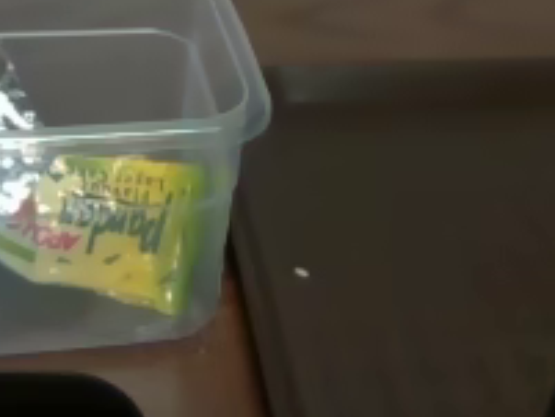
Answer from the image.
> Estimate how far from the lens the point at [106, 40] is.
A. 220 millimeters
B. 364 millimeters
B
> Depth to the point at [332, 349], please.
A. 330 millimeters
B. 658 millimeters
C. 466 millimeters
A
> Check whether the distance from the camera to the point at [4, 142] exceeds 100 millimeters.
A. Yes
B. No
A
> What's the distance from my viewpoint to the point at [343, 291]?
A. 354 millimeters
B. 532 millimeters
A
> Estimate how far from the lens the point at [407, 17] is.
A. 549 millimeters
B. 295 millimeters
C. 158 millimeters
A
